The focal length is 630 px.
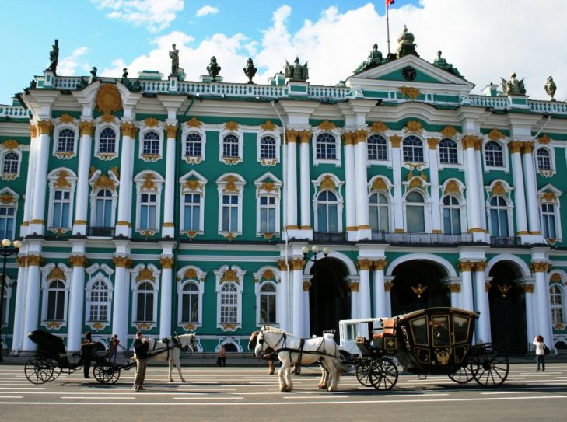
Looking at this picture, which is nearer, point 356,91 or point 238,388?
point 238,388

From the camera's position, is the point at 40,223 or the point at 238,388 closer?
the point at 238,388

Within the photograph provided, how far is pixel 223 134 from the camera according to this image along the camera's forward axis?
130 feet

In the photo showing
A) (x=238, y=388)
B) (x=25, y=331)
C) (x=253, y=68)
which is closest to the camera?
(x=238, y=388)

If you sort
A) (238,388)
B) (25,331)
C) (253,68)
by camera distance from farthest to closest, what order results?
(253,68) > (25,331) > (238,388)

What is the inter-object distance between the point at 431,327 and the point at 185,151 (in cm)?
2352

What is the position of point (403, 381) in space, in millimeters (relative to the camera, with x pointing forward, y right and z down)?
(22375, 4221, 6003)

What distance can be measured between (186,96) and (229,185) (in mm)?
5963

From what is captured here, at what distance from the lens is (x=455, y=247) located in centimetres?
3888

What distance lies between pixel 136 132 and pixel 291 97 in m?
9.75

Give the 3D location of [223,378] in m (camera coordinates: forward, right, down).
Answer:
(23.34, -2.20, 6.18)

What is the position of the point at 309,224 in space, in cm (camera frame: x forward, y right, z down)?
(3822, 154, 80)

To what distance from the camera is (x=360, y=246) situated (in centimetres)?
3762

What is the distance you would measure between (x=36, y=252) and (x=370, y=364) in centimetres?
2388

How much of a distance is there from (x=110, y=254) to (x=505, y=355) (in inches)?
955

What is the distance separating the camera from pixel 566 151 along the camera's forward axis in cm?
4300

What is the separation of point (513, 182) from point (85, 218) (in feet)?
88.4

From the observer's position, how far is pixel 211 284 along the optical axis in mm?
37594

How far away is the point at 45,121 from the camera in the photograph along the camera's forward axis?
124 ft

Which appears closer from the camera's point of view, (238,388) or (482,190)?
(238,388)

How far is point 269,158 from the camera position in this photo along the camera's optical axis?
39.6 m

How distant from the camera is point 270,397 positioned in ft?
56.0

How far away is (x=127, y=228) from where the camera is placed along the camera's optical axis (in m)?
36.9
